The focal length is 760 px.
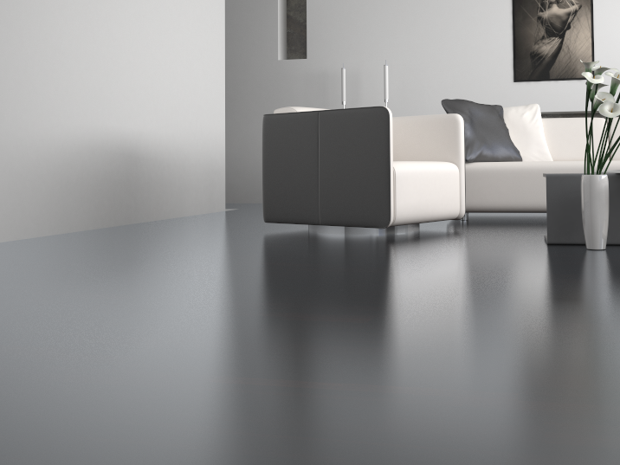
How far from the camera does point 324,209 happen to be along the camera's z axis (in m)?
4.04

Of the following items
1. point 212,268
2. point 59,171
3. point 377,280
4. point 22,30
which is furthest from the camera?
point 59,171

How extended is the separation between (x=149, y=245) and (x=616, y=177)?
7.01 ft

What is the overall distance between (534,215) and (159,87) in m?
2.83

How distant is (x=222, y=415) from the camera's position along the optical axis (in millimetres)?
1120

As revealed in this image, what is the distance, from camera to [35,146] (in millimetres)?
4095

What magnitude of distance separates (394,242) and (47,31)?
222cm

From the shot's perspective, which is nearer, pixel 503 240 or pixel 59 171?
pixel 503 240

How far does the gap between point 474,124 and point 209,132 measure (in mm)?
2237

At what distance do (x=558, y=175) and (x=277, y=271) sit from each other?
145 cm

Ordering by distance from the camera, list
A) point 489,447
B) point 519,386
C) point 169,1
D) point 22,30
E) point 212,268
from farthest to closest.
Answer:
point 169,1 > point 22,30 > point 212,268 > point 519,386 > point 489,447

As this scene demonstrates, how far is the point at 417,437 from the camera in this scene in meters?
1.01

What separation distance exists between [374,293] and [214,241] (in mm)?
1766

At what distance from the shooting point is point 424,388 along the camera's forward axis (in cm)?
123

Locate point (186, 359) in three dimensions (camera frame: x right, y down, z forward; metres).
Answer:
(-0.22, 0.23, 1.44)

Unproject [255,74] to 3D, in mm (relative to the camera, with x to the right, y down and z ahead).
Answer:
(-577, -1650, 7863)

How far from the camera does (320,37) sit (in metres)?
7.63

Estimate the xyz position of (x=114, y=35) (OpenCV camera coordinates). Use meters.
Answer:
(-1.23, -1.25, 4.77)

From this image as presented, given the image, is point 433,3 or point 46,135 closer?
point 46,135

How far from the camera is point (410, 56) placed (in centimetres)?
738

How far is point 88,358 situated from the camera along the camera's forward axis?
147 cm

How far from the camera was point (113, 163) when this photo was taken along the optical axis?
15.9 ft

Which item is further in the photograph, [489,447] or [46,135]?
[46,135]
